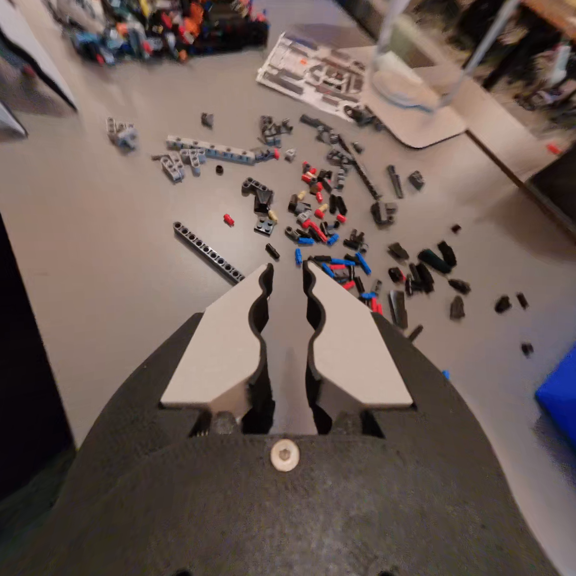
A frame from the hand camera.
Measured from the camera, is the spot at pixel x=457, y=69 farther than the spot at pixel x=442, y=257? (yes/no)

Yes.

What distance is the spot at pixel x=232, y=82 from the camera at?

The camera is separated from the spot at pixel x=232, y=82 by 0.306 metres.

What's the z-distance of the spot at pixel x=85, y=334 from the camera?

In camera coordinates, the spot at pixel x=85, y=334 has a depth of 0.163 metres.

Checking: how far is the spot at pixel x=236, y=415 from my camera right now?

The distance between the lens and the spot at pixel x=236, y=415 is 0.072 metres.

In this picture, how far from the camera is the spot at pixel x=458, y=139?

The picture puts the spot at pixel x=458, y=139 at a depth of 0.384 metres.

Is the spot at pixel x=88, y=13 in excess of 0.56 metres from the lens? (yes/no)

No.

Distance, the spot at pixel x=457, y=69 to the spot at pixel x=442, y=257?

A string stretched from the spot at pixel x=457, y=69 to the spot at pixel x=442, y=257 would measure 0.497 metres.

